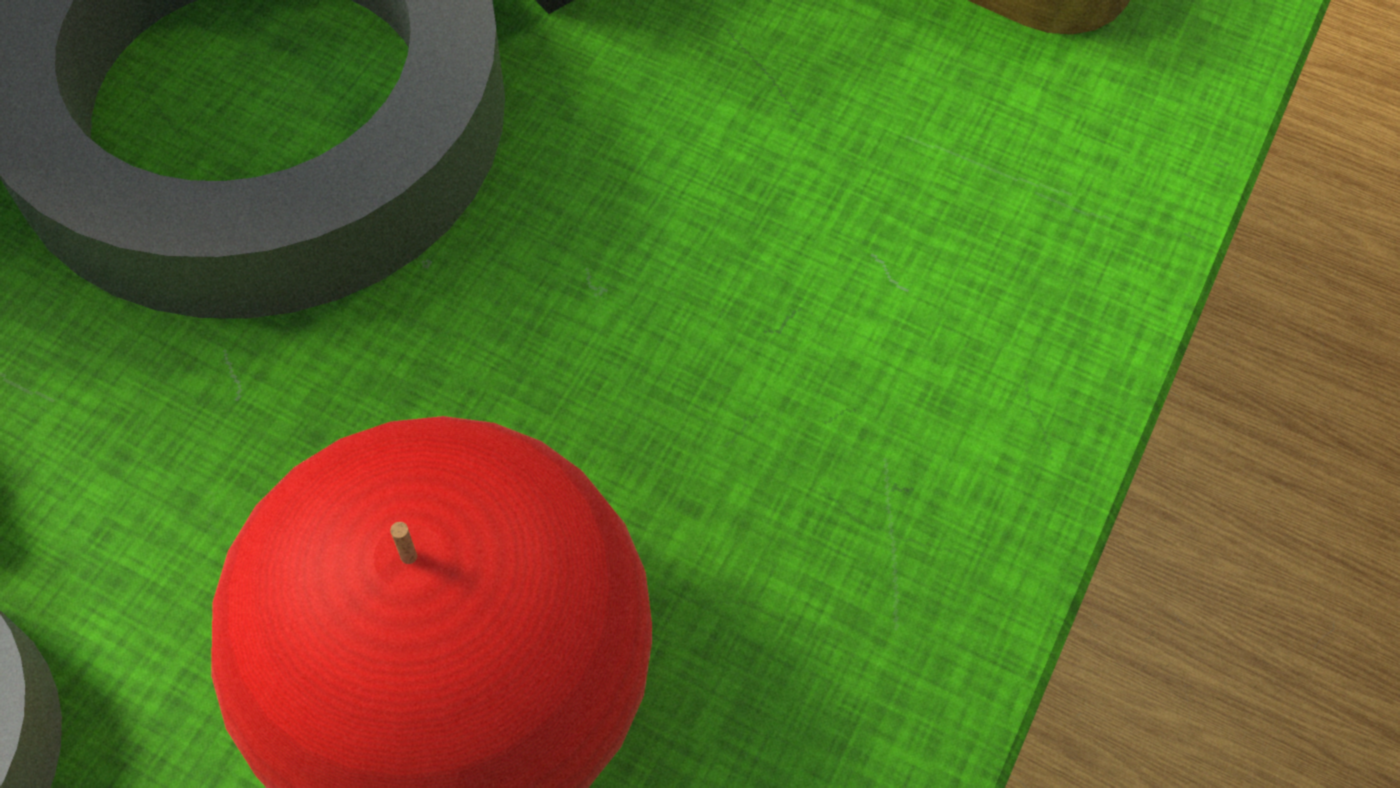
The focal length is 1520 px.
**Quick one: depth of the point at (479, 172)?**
34.0 centimeters

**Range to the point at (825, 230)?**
34.1 centimeters

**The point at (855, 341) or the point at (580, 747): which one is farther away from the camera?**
The point at (855, 341)

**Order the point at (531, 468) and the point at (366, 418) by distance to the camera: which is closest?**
The point at (531, 468)

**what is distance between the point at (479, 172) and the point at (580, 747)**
14.9 centimeters

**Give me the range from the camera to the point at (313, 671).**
22.6 centimeters

